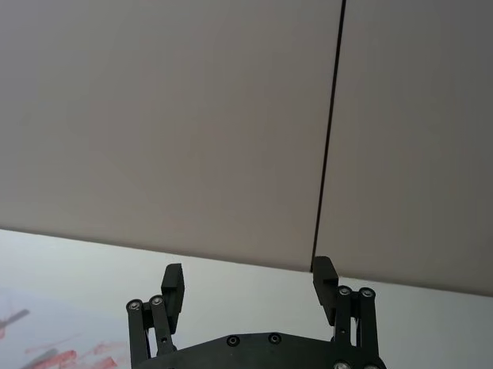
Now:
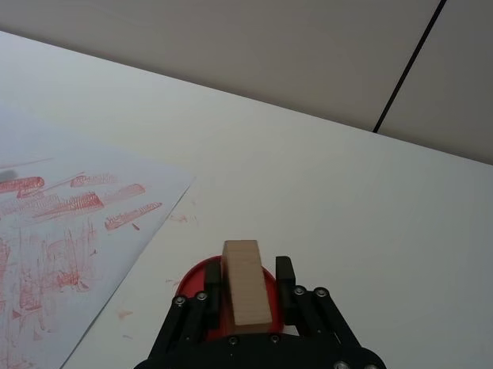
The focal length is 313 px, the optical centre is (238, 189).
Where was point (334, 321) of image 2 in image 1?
on the gripper
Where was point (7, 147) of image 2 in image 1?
[49, 330]
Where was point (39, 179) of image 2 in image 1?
[72, 352]
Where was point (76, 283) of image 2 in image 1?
out of view
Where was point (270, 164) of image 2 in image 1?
[234, 312]
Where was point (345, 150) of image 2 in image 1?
[288, 291]
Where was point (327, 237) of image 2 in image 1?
hidden
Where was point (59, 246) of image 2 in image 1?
out of view
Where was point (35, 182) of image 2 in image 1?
[70, 355]
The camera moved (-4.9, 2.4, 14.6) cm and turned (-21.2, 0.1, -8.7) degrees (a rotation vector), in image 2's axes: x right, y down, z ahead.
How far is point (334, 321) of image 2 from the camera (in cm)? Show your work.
In image 1: it moves with the camera, so can't triangulate
Estimated depth ≈ 12.7 cm
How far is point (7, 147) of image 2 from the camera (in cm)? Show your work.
In image 1: (49, 330)
Lens distortion: small
Corrected for the turn = (49, 330) rotated by (21.2, -0.1, 8.7) degrees = (53, 179)
Shift in x = 53 - 7 = 46 px
Pixels from centre = 53 - 238 = -185 px
Depth = (focal length · move right - pixels from centre · move ahead) / shift = (313 · (-4.9) - (-185) · 14.6) / 46 = (-1533.7 - (-2701)) / 46 = 1167.3 / 46 = 25.4 cm
